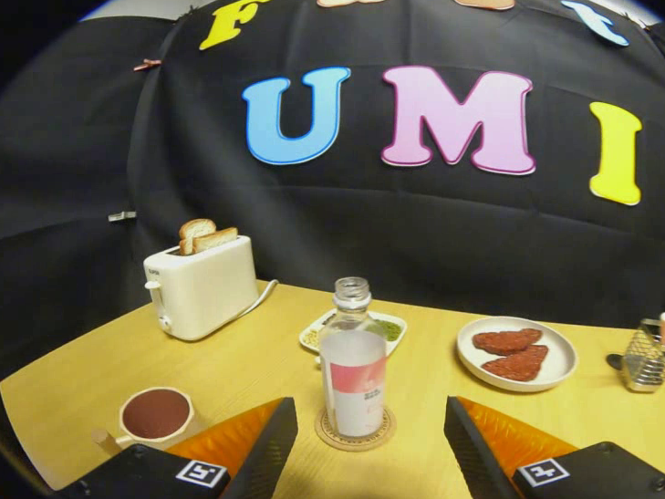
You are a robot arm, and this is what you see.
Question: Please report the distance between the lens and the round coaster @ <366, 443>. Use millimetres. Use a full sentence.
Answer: The round coaster @ <366, 443> has a depth from the camera of 270mm.

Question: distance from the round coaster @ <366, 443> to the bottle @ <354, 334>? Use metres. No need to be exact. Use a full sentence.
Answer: The segment joining the round coaster @ <366, 443> and the bottle @ <354, 334> has a length of 0.16m.

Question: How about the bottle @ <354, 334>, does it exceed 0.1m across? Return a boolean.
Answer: false

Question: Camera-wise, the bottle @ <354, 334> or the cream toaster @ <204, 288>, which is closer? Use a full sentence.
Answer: Between the bottle @ <354, 334> and the cream toaster @ <204, 288>, the lens is nearest to the bottle.

